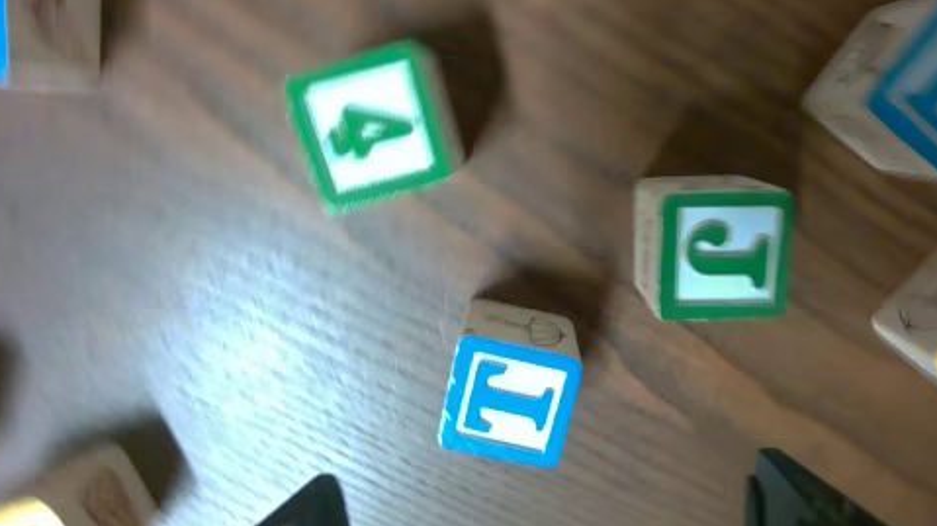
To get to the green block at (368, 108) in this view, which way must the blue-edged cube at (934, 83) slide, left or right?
left
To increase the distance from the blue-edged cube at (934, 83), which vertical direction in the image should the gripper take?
down
